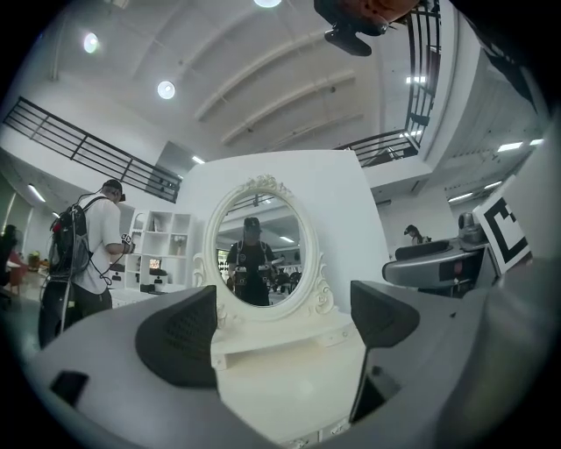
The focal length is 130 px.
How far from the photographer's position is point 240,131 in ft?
11.795

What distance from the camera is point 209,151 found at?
3719mm

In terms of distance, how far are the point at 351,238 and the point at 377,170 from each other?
2.567 m

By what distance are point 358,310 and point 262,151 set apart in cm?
520.1

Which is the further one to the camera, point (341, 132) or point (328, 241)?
point (341, 132)

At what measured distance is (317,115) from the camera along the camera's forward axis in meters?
3.376

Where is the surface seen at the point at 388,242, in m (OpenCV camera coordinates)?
(2.735, 0.527, 2.836)

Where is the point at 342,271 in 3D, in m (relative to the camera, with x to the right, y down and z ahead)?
(0.346, 0.285, 0.696)

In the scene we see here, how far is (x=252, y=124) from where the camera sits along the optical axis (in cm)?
352.3

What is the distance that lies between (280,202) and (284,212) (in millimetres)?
64

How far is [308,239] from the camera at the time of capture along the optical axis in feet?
2.183

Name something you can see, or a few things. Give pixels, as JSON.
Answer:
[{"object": "oval mirror", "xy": [259, 250]}, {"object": "backpack", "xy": [69, 238]}]

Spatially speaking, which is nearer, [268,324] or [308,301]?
[268,324]

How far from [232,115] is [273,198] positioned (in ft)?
13.448

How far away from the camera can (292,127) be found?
378.0 cm

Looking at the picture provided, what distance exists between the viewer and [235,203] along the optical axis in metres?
0.628

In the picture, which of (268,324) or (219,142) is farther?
(219,142)

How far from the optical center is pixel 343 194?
0.857 metres
